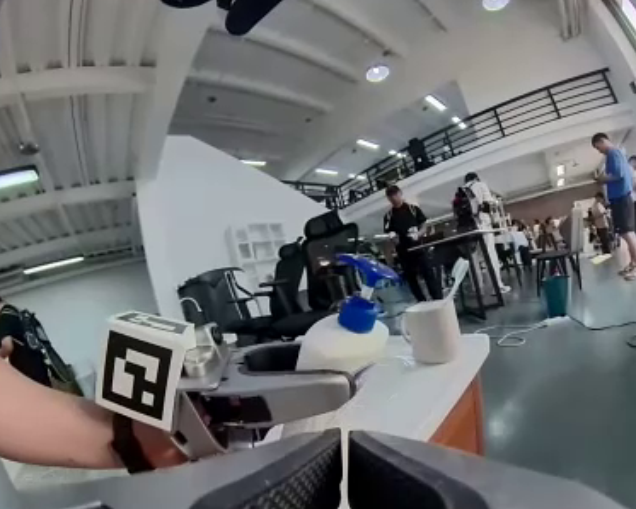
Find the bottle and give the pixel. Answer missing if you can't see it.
(345,339)
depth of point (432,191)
Approximately 6.36 metres
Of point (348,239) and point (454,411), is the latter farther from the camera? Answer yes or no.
No
